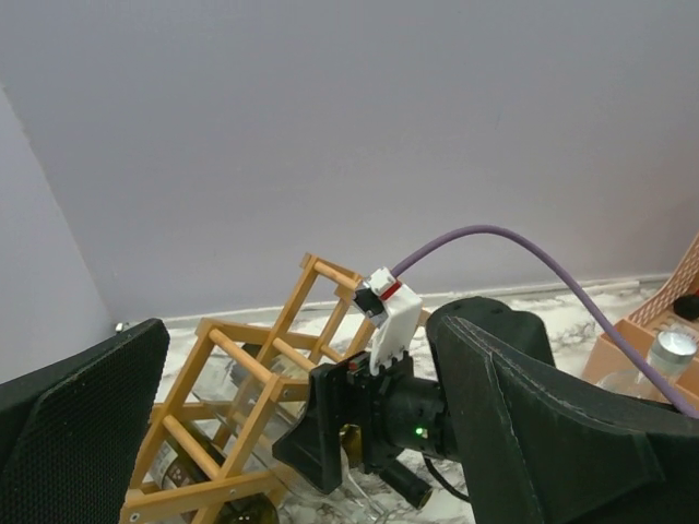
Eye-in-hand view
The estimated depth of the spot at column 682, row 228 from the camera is 86.7 centimeters.
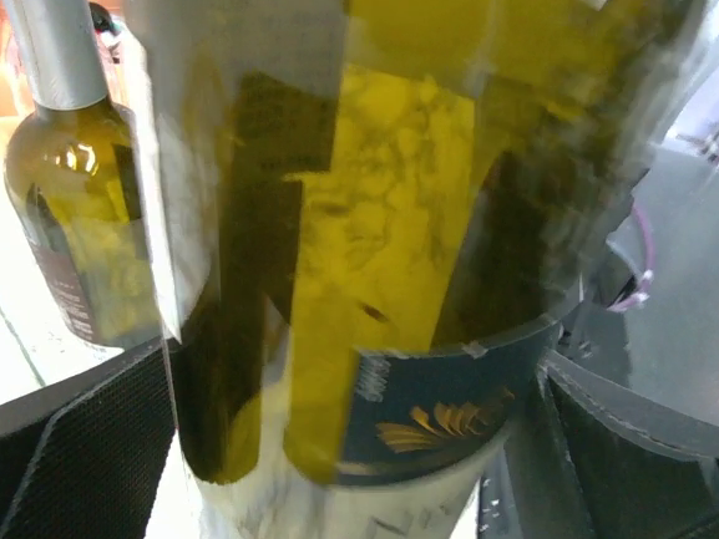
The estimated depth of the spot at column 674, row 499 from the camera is 6.5 centimeters.
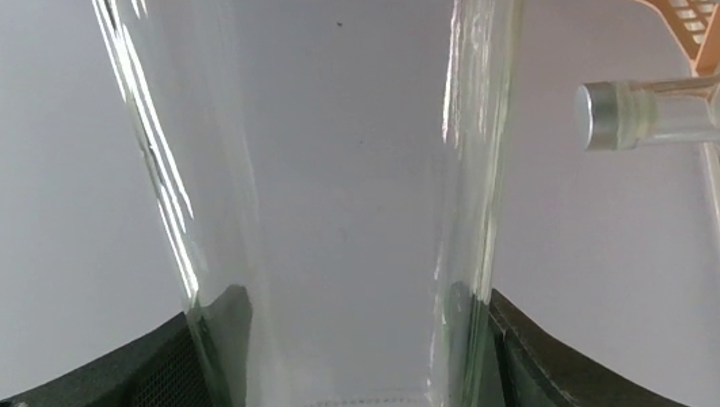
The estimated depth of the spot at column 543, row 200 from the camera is 65.1 centimeters.
